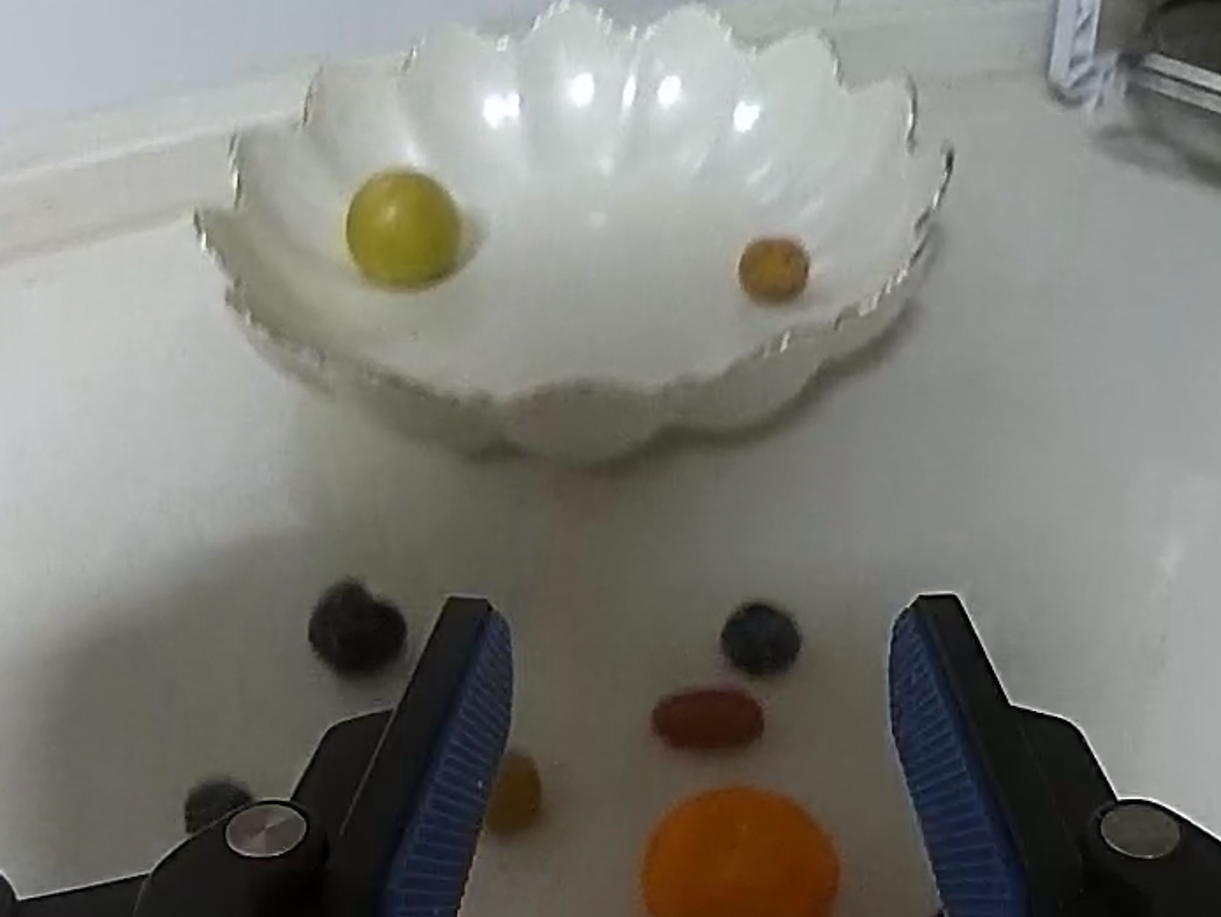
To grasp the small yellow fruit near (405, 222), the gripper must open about 4.8 centimetres.
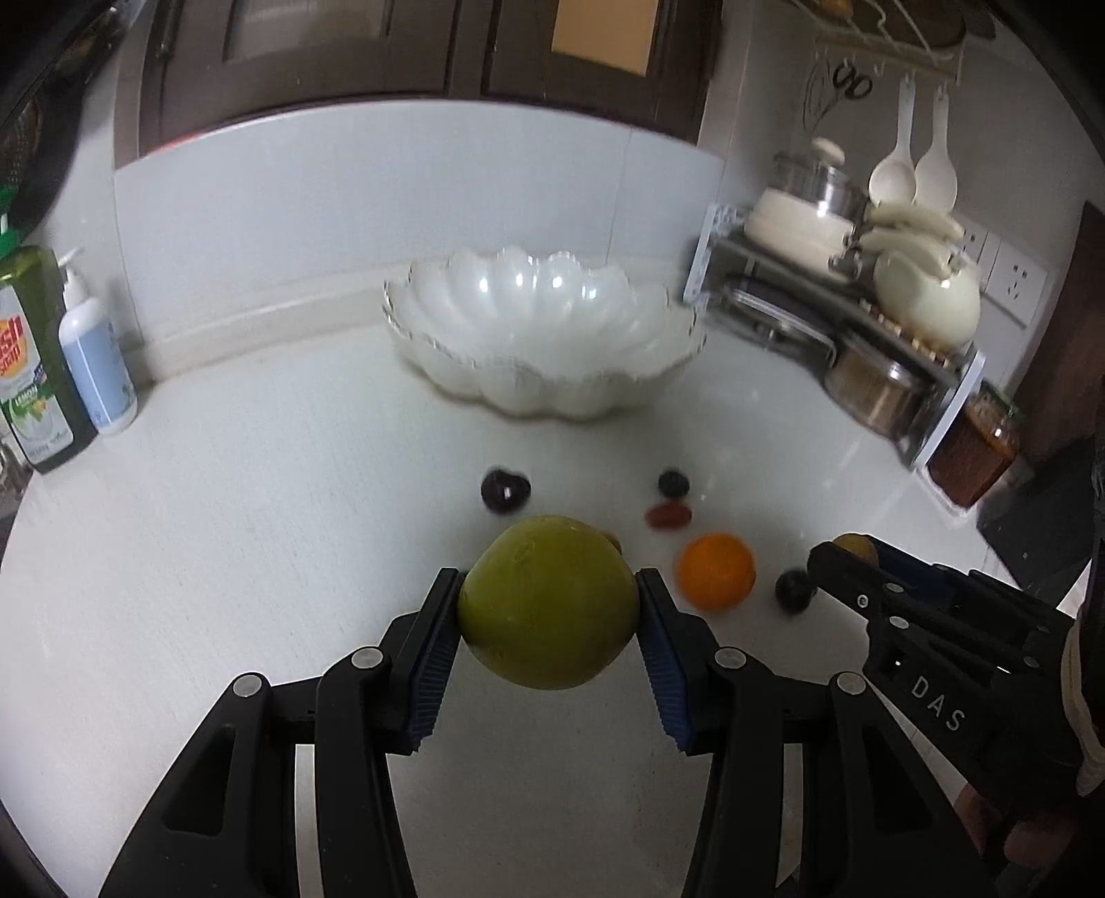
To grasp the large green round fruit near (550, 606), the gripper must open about 4.3 centimetres.
